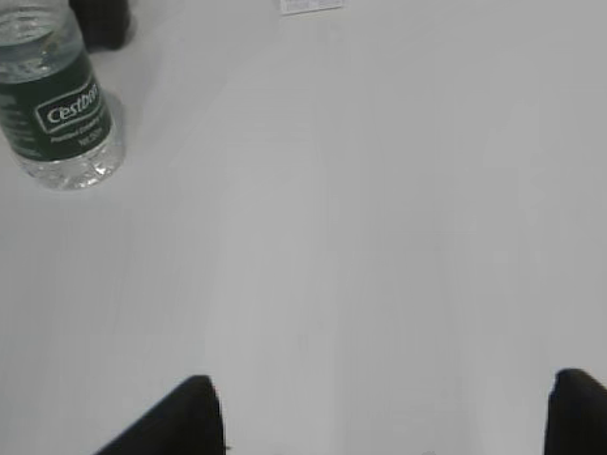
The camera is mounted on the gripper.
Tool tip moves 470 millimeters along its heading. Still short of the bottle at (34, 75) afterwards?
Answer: no
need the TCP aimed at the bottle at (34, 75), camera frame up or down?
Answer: up
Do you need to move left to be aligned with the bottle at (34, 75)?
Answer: yes
